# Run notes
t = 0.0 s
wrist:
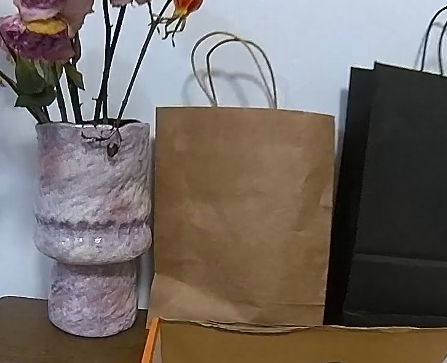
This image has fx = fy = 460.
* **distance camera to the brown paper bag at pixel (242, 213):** 50.9cm
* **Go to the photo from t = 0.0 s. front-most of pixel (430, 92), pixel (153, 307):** pixel (430, 92)
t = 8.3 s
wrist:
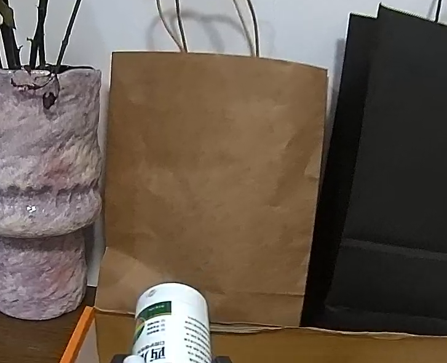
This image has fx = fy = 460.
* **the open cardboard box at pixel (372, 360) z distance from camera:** 34.6cm
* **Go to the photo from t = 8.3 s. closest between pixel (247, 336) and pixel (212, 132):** pixel (247, 336)
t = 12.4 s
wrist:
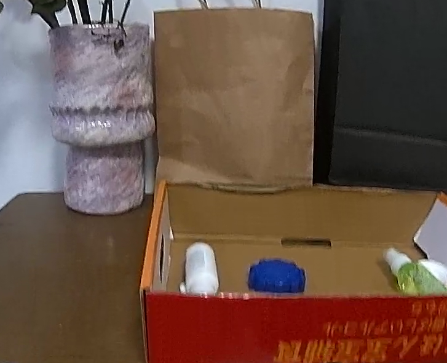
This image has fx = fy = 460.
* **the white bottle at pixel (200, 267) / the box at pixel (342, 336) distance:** 14.8cm
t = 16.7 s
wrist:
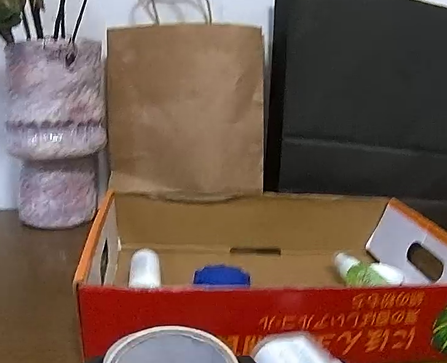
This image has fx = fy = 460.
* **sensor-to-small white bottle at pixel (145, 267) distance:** 39.4cm
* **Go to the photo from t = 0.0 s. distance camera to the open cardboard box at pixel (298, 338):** 41.4cm
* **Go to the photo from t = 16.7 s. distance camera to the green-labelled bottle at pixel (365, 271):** 41.2cm
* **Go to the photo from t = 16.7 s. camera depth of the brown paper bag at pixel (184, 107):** 58.4cm
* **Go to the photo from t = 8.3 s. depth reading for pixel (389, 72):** 35.6cm
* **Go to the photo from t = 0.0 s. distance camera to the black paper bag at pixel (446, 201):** 45.7cm
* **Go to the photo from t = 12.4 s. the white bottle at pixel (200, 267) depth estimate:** 39.5cm
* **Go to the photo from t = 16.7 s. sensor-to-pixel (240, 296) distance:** 27.9cm
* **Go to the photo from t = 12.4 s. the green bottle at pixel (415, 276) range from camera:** 39.9cm
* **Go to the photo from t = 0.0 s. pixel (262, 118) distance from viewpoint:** 50.6cm
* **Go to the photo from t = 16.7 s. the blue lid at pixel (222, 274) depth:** 41.6cm
